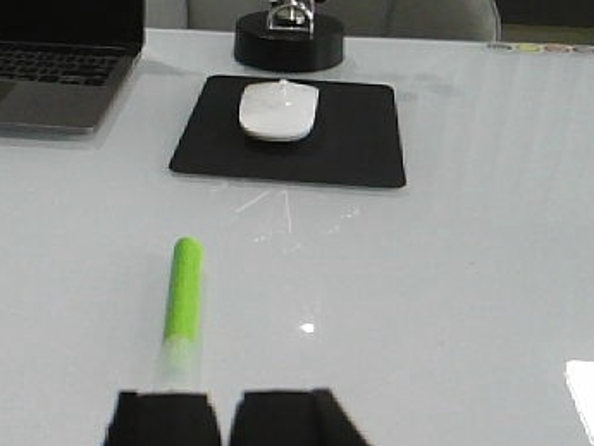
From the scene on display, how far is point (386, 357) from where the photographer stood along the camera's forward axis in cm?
41.7

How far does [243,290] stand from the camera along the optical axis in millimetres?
459

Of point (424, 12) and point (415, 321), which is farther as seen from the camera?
point (424, 12)

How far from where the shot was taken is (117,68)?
0.741 meters

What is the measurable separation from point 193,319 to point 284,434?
0.316 m

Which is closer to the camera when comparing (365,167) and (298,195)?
(298,195)

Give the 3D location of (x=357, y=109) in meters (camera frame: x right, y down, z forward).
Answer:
(0.049, -0.093, 0.706)

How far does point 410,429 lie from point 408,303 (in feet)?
0.321

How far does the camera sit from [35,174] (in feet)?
1.857

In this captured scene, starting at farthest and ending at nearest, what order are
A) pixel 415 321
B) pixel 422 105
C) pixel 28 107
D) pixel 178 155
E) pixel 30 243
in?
1. pixel 422 105
2. pixel 28 107
3. pixel 178 155
4. pixel 30 243
5. pixel 415 321

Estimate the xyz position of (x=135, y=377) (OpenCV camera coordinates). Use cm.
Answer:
(-7.5, 7.2, 38.7)

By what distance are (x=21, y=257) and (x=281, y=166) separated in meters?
0.202

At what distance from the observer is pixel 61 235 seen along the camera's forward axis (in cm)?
49.7

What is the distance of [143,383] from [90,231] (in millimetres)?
147

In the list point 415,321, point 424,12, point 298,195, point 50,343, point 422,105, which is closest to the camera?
point 50,343

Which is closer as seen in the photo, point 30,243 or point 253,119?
point 30,243

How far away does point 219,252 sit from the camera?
0.492 meters

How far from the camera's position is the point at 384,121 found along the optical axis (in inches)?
26.99

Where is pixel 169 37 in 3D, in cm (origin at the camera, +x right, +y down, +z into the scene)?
(-13.0, -19.1, 86.2)

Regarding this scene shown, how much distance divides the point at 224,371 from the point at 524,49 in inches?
23.58

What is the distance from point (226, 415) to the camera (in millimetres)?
370

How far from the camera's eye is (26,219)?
1.675ft

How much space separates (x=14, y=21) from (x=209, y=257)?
432mm
